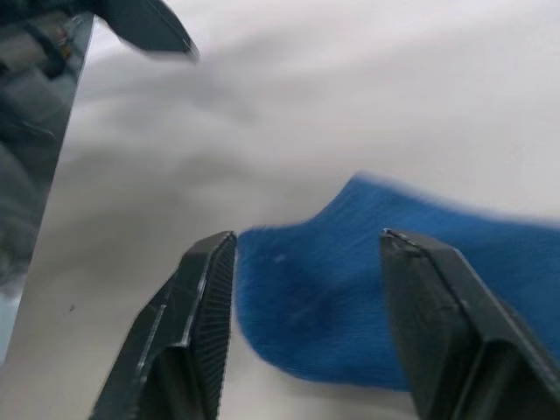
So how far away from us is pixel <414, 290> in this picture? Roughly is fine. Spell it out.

three inches

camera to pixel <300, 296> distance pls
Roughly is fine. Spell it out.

five inches

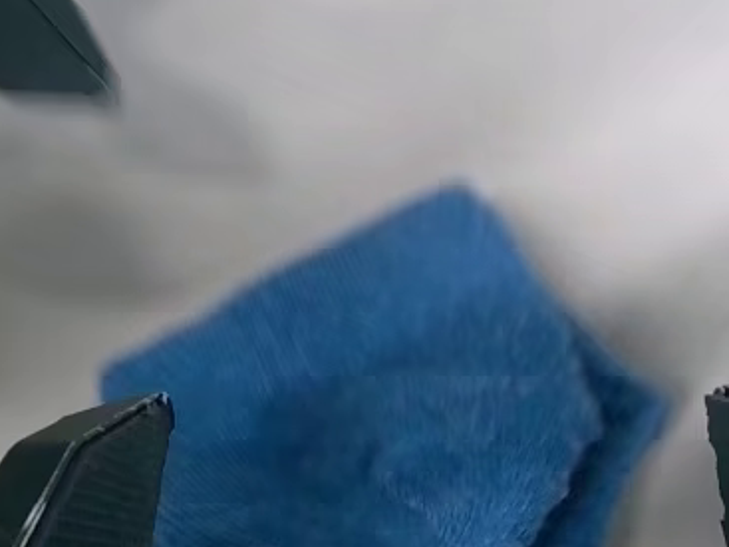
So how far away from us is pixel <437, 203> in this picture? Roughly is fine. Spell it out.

six inches

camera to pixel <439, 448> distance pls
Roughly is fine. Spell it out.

four inches

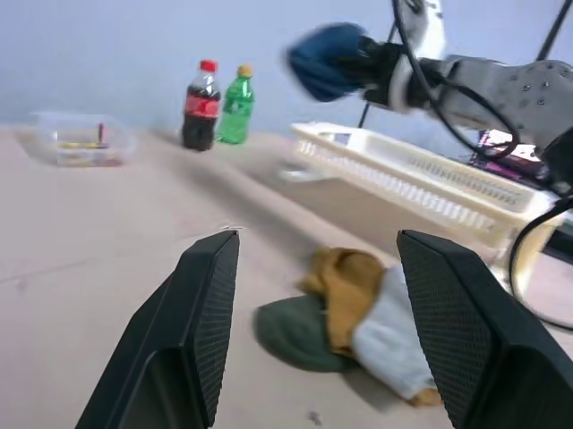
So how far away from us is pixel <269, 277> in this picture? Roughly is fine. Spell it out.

thirteen inches

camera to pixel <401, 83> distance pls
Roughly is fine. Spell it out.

twelve inches

